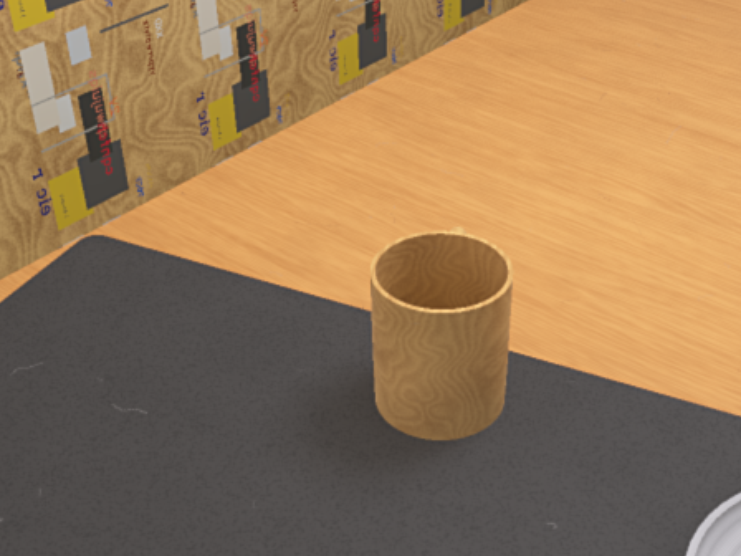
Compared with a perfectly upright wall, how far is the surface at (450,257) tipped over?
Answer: 0 deg.
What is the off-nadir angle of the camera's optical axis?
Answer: 55 deg.
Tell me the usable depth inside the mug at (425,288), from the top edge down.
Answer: 7.7 centimeters.
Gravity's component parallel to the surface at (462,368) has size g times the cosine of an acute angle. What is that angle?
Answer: 0 deg.
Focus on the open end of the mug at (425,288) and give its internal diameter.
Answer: 6.6 centimeters.
